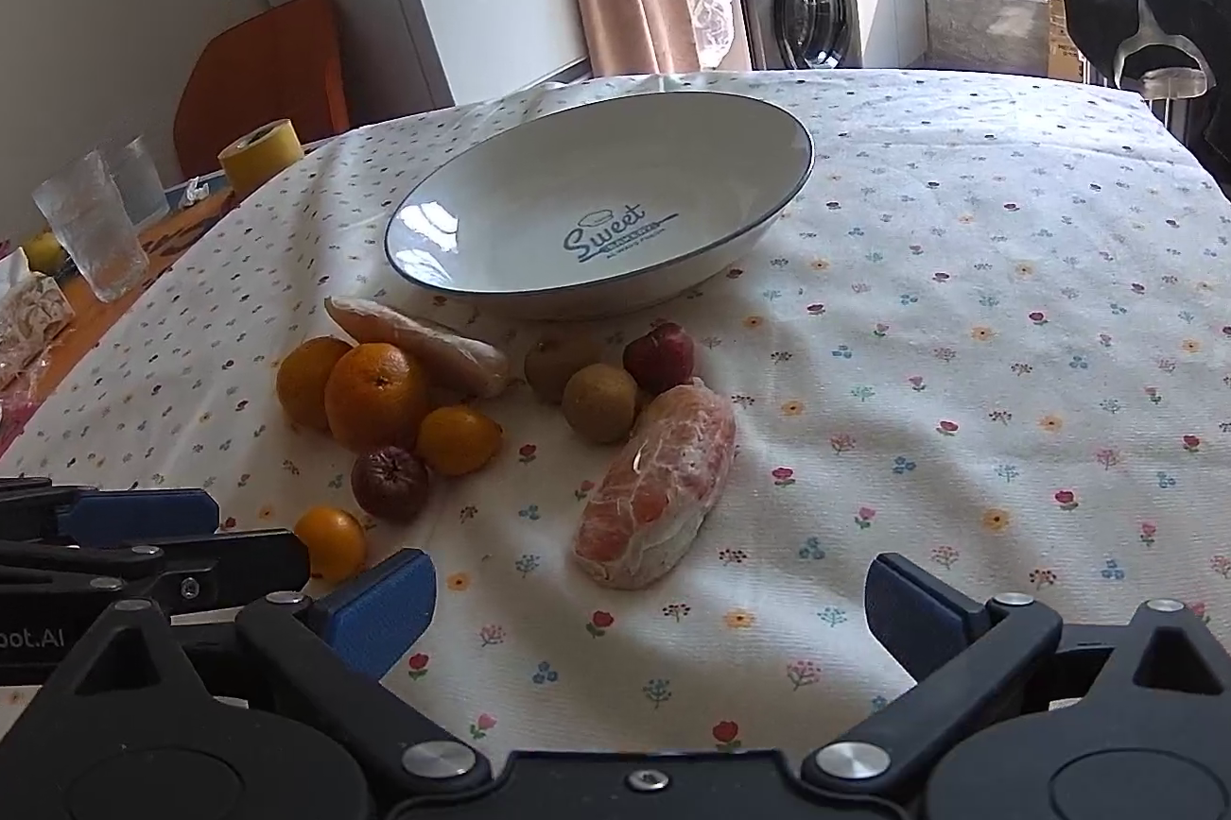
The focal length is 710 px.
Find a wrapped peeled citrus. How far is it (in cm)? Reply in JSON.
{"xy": [660, 486], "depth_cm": 19.4}
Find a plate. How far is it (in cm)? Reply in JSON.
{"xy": [749, 141], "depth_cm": 34.4}
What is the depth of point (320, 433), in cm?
27.6
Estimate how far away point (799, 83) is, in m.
0.480
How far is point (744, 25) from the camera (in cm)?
154.3
